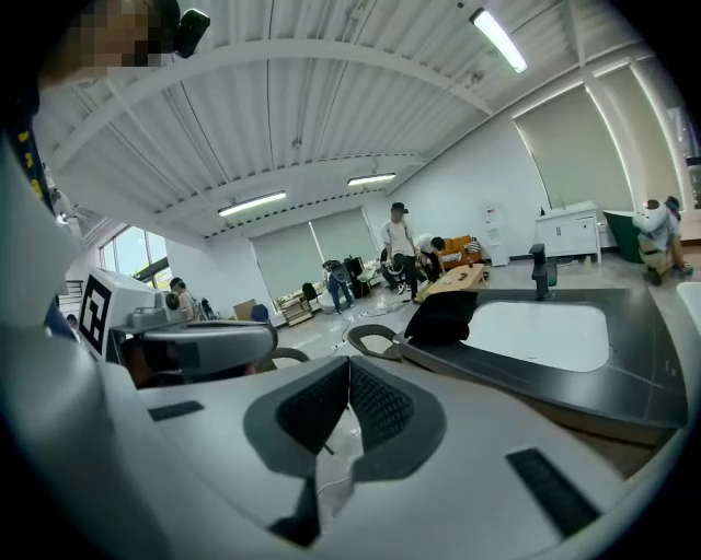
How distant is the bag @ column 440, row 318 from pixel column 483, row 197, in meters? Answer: 3.775 m
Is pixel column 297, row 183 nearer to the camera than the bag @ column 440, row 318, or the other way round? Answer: The bag @ column 440, row 318
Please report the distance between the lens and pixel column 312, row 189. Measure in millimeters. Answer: 3561 mm
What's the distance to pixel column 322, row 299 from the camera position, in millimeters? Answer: 4196 mm
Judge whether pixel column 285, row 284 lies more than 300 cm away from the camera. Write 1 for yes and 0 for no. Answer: 1
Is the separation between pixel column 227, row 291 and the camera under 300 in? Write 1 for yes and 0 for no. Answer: 1
